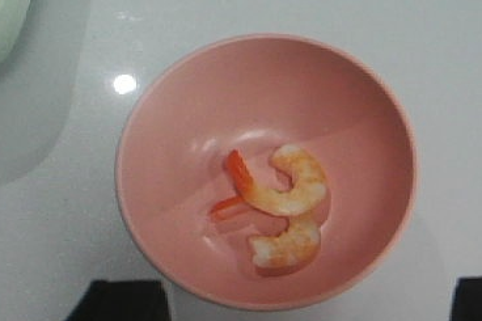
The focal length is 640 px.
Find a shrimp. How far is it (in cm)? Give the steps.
Pixel: (295, 245)
Endpoints: (253, 249), (319, 235)
Span in the image = sqrt((319 - 253)^2 + (249 - 235)^2) = 67 px
Real span ≈ 3.4 cm
Depth = focal length * real span / span in the image = 640 * 3.4 / 67 = 32.5 cm
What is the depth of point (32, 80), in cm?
37.0
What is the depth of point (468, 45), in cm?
38.8
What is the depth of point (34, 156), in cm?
35.1
